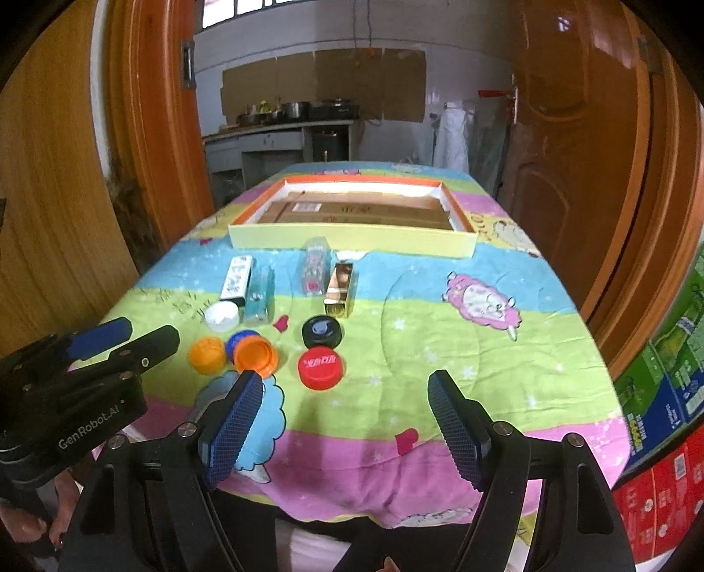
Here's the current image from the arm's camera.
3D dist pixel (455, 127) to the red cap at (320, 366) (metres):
1.6
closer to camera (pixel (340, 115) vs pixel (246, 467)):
pixel (246, 467)
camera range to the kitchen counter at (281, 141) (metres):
1.6
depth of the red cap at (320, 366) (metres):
0.2
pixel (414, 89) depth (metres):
1.6
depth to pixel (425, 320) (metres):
0.2
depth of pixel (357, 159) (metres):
2.0
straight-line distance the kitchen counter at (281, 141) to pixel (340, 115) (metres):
0.5
